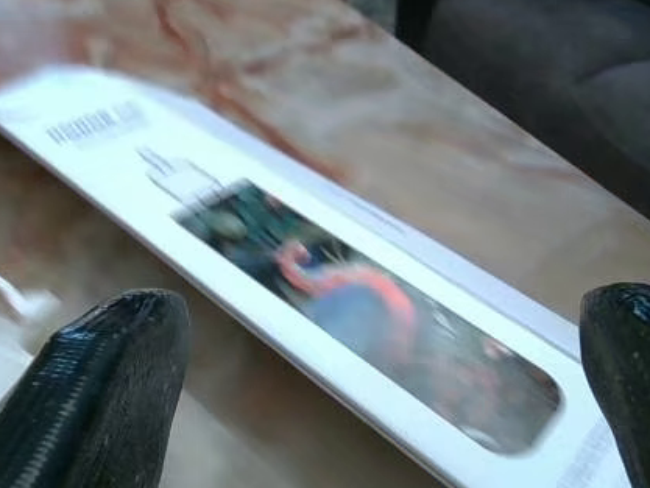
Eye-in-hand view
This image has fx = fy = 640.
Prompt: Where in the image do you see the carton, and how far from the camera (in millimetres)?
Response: (363, 306), 195 millimeters

